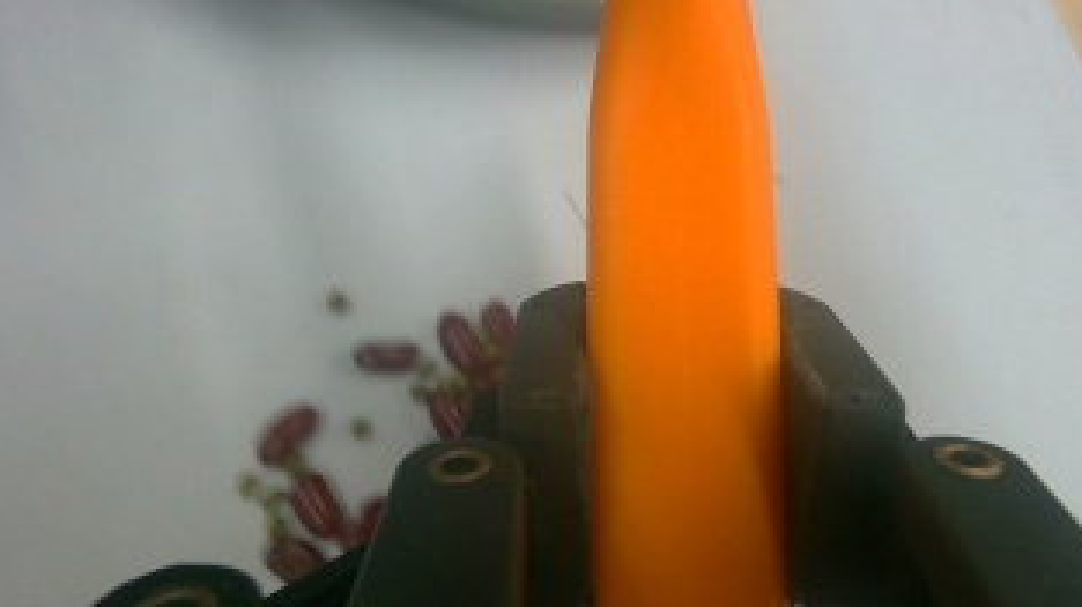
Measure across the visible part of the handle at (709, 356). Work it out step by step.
True size ≈ 1.8 cm
Edges: (591, 359), (778, 355)
Size in the image = √((778 - 591)² + (359 - 355)²) = 187 px
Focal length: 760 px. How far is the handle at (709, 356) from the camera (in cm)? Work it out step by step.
Depth = focal length × true size / size in the image = 760 × 1.8 / 187 = 7.3 cm
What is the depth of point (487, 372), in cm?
19.5
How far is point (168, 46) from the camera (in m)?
0.191
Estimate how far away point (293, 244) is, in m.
0.188
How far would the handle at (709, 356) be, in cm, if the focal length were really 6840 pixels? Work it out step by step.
Depth = focal length × true size / size in the image = 6840 × 1.8 / 187 = 65.8 cm
